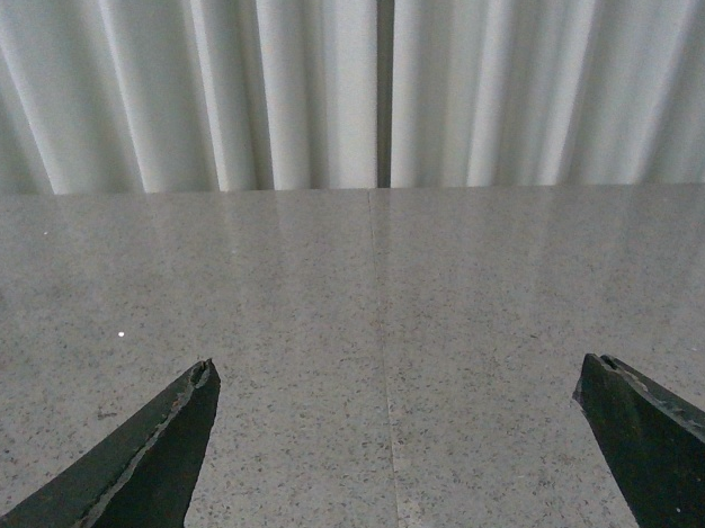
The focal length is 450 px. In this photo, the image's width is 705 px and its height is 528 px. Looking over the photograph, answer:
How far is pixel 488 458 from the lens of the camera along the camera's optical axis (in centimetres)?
25.9

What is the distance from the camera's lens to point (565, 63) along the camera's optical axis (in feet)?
1.995

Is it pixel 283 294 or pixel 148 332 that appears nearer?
pixel 148 332

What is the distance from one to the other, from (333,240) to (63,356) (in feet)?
0.926

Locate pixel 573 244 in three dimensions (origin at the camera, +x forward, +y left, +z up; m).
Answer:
(0.496, -0.245, 0.021)

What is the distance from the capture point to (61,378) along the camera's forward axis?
318mm

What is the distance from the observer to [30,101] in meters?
0.598

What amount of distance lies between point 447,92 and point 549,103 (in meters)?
0.147

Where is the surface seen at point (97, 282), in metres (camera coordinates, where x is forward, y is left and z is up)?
(0.437, 0.251, -0.018)

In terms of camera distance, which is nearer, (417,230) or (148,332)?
(148,332)

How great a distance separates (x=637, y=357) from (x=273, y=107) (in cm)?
52.5

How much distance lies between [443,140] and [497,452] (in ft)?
1.640

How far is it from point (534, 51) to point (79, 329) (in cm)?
63.4

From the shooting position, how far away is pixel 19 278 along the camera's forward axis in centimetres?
44.5

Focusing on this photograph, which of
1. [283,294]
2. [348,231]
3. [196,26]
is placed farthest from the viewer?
[196,26]

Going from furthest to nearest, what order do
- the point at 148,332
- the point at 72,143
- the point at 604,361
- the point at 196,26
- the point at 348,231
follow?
the point at 72,143, the point at 196,26, the point at 348,231, the point at 148,332, the point at 604,361

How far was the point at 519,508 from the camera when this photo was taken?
0.764 ft

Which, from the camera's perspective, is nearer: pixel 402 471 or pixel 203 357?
pixel 402 471

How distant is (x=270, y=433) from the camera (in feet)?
0.905

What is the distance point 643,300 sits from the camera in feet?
1.315

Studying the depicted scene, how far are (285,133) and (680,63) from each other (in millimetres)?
550

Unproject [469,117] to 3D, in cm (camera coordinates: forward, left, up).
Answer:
(64.0, -16.6, 20.8)

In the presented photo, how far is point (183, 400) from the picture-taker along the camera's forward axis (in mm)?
82
